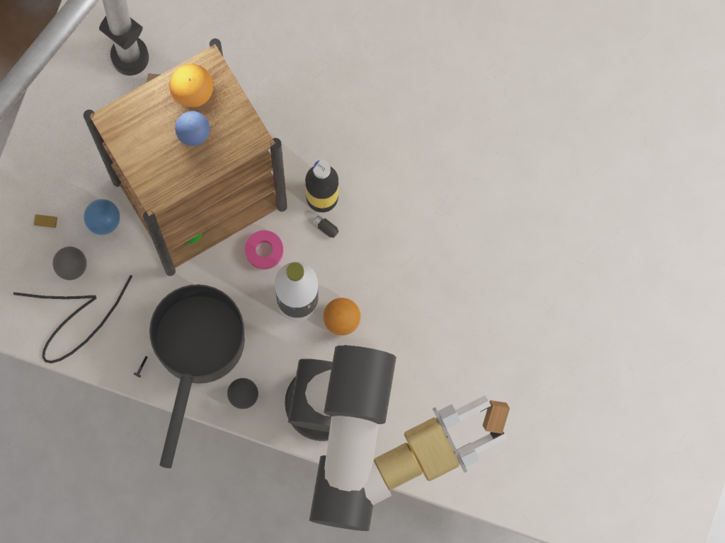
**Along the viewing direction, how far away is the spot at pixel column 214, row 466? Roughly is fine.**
Around 486 centimeters.

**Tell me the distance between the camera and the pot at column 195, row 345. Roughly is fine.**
About 396 centimeters.

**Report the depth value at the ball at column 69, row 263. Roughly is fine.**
The ball at column 69, row 263 sits about 392 centimeters away.

